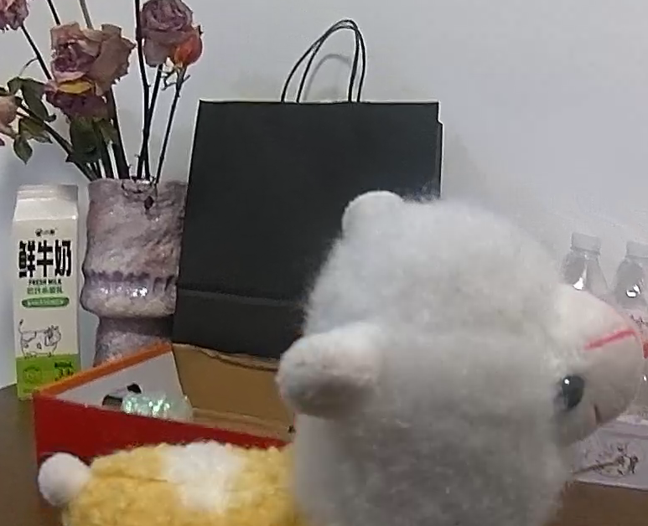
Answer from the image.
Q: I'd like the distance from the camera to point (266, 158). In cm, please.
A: around 60.5 cm
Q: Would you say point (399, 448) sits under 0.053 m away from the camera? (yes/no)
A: no
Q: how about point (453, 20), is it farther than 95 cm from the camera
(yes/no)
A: no
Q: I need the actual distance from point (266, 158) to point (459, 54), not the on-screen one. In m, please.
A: around 0.252 m
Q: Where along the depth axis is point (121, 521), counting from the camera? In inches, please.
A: around 4.1 in
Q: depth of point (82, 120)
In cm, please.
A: around 64.4 cm
